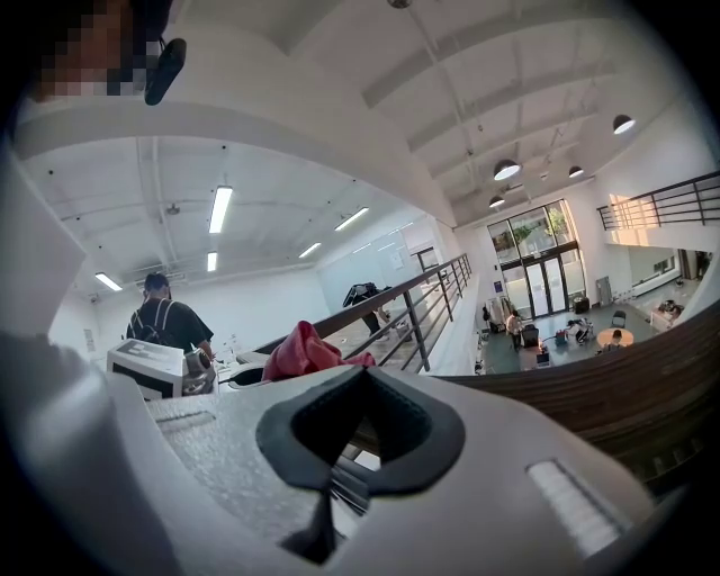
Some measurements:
[request] For this image, determine the depth of pixel (x=227, y=287). [feet] Roughly is fine.
[reply] 15
[request] In this photo, does pixel (x=523, y=314) lie less than 9 ft from the point the shot was taken from? Reply YES or NO.
[reply] NO
[request] Give the 3D distance separating pixel (x=241, y=257) and pixel (x=227, y=287). [feet] Roughly is fine.
[reply] 4
[request] Pixel (x=478, y=177) or pixel (x=492, y=295), farther from camera?
[reply] pixel (x=492, y=295)
[request] Check which of pixel (x=219, y=330) and pixel (x=241, y=257) is farther from the camera.
[reply] pixel (x=241, y=257)
[request] Say the depth of pixel (x=510, y=268). [feet] Roughly is fine.
[reply] 18
